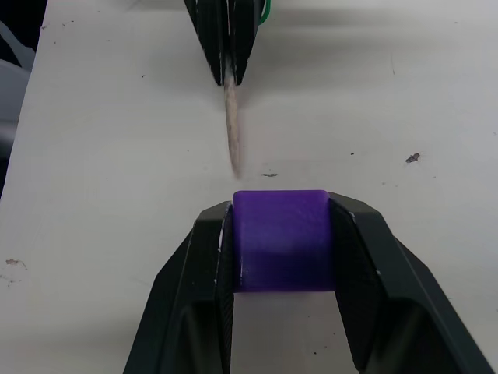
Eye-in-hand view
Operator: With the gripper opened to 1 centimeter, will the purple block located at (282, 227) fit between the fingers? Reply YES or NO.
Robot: NO
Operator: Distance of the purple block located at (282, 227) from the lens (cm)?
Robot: 8.3 centimeters
